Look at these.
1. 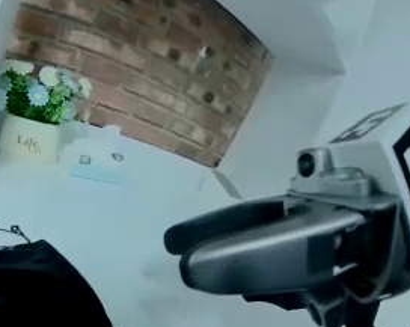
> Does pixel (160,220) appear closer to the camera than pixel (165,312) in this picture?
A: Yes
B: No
B
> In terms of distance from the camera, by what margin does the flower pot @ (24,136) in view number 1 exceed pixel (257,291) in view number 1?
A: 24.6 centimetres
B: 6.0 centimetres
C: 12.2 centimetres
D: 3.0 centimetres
A
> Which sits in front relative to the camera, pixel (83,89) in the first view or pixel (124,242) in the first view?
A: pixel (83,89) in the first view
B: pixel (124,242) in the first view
B
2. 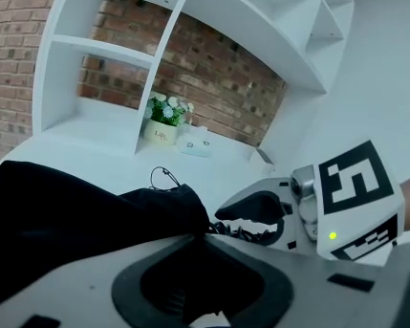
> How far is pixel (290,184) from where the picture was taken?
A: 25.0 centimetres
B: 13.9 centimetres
B
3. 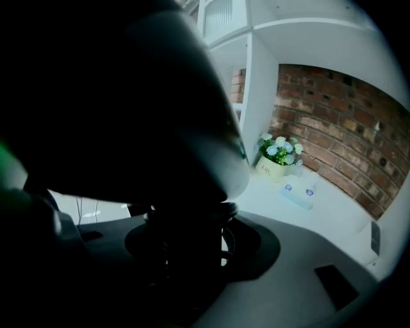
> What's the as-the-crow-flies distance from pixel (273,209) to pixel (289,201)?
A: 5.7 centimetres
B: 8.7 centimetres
B
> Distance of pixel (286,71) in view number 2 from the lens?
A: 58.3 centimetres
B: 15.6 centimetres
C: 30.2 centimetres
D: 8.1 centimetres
A
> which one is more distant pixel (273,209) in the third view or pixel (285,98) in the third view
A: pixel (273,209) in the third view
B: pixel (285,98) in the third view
B
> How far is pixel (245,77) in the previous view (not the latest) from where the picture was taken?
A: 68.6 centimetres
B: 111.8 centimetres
A
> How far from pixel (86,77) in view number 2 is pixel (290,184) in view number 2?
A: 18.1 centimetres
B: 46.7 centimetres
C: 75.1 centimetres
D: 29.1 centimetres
C
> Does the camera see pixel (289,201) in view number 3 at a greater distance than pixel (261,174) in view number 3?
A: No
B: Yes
A
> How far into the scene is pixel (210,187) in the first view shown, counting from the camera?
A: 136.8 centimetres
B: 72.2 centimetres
B
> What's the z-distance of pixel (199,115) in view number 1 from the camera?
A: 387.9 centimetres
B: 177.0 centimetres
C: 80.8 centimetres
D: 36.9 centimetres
C
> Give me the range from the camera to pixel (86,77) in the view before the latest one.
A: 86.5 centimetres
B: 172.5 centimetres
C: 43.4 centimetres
C
